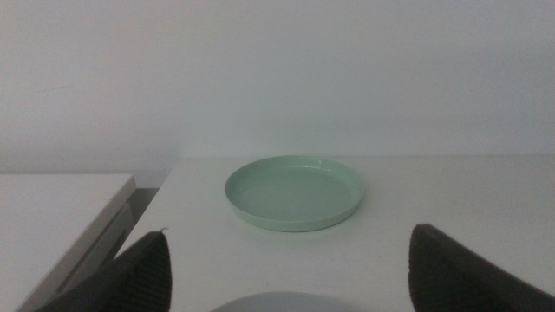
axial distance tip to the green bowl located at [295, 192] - 38.2 cm.
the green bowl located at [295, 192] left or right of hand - Right.
